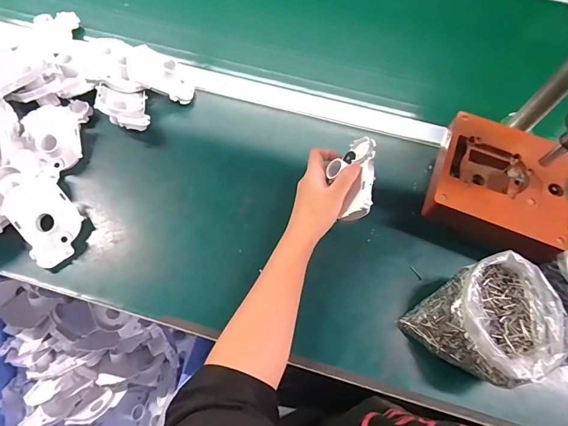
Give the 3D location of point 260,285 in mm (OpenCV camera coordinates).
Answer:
(-26, 82, 401)

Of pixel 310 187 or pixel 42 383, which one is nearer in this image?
pixel 310 187

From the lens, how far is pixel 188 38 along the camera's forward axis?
1093 millimetres

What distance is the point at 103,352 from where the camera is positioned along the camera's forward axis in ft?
2.14

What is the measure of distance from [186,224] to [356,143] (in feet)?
0.81

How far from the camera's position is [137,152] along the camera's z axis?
509mm

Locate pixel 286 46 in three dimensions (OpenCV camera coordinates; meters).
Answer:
(0.007, -0.524, 1.096)

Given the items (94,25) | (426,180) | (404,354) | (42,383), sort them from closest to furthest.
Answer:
(404,354) → (426,180) → (42,383) → (94,25)

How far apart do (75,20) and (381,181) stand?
580mm

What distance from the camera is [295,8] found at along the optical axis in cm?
99.1

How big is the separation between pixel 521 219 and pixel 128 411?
0.71 metres

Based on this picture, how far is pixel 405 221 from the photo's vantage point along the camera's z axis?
475 mm

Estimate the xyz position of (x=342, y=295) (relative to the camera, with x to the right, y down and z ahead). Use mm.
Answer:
(70, 99, 424)

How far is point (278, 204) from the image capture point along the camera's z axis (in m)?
0.47

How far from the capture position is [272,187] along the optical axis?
1.579 ft

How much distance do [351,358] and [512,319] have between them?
0.17m

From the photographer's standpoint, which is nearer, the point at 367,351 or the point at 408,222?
the point at 367,351

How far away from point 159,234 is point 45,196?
14.2 centimetres

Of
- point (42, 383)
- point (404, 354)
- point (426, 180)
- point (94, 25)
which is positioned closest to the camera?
point (404, 354)

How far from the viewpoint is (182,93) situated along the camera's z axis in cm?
53.7

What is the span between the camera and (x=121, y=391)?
0.63 metres

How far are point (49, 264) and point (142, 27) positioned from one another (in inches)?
36.23

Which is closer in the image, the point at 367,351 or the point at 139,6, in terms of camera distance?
the point at 367,351
